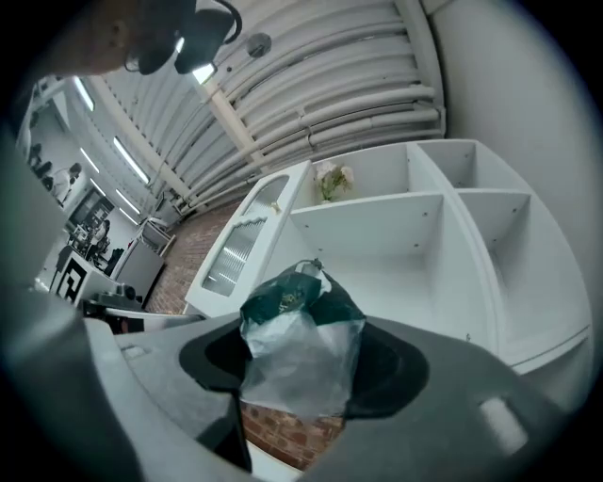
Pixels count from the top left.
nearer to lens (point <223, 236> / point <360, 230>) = point <360, 230>
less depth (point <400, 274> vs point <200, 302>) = point <200, 302>
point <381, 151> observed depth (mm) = 464
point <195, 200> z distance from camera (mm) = 2183
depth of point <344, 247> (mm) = 472
